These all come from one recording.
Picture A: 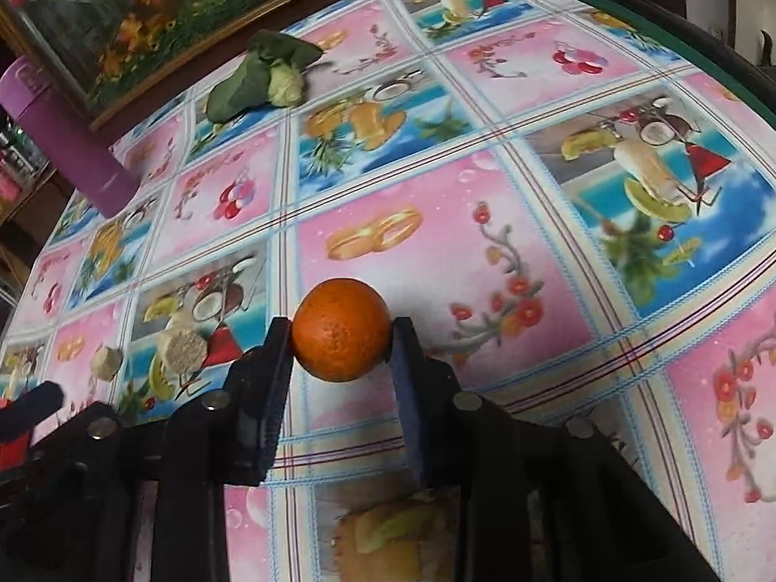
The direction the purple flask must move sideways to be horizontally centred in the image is right.
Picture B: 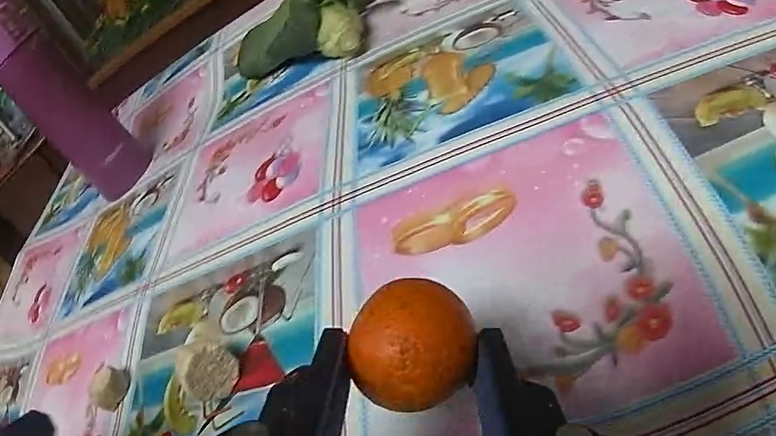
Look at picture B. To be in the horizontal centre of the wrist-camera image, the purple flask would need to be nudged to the right.
